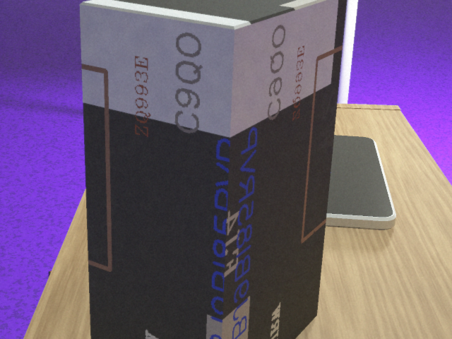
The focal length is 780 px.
does the point at (77, 17) sit closer to the lens than the point at (87, 57) does
1. No
2. Yes
1
Kindly provide the distance between the point at (90, 227) and the point at (77, 17).
1. 266.0cm
2. 496.3cm
3. 925.9cm
4. 1727.6cm
1
Need depth of the point at (380, 68) from the camera.
1. 232.0cm
2. 498.7cm
3. 50.2cm
4. 107.9cm
1
Looking at this photo, what's the depth of the point at (415, 61)?
1. 341.9cm
2. 241.8cm
3. 170.9cm
2
